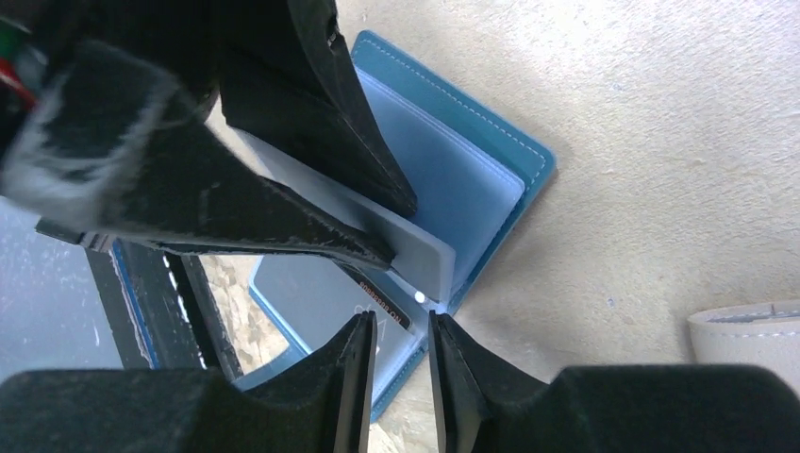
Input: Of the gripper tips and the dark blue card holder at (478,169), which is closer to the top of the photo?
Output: The dark blue card holder at (478,169) is nearer the top of the photo than the gripper tips.
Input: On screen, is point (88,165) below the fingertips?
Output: No.
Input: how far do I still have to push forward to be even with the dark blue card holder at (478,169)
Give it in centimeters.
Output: 4.4 cm from the fingertips.
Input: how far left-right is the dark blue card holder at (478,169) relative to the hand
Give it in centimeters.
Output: Around 3.0 cm to the right.
